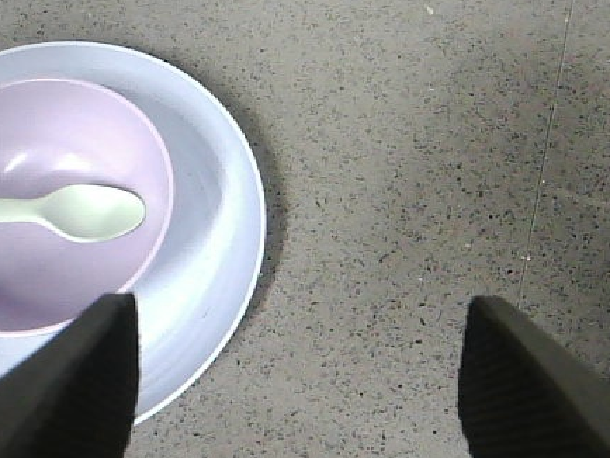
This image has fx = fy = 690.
Prompt: Does the spoon lie on the left-hand or right-hand side of the gripper?
Response: left

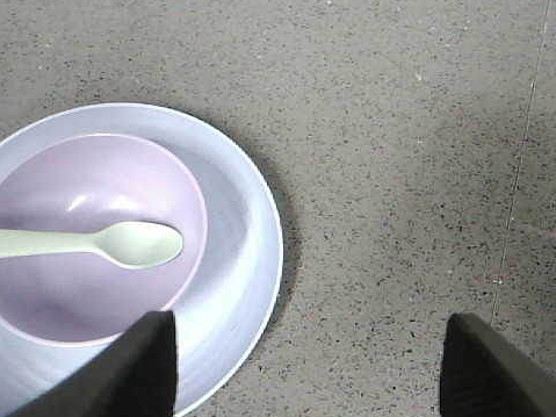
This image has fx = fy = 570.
Prompt: Does the purple bowl lie on the left-hand or right-hand side of the gripper?
Response: left

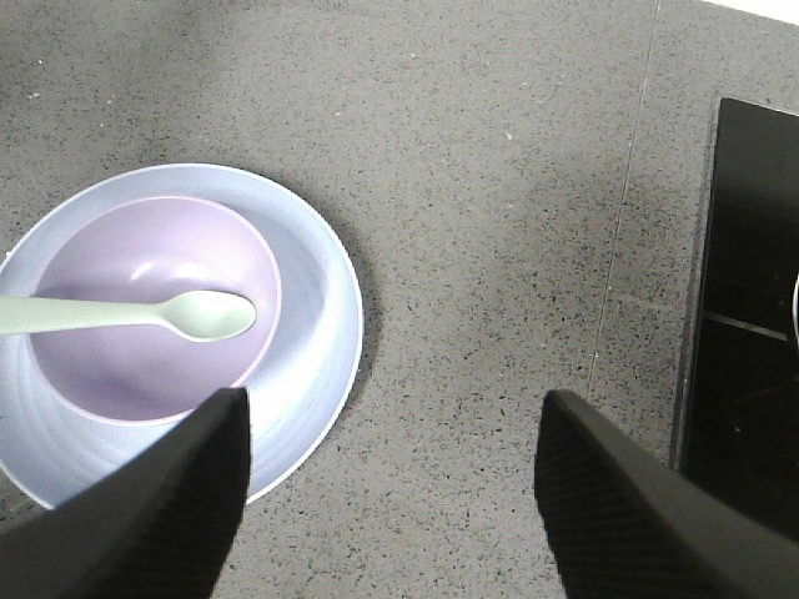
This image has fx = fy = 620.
Prompt: Does the spoon lie on the left-hand or right-hand side of the gripper?
Response: left

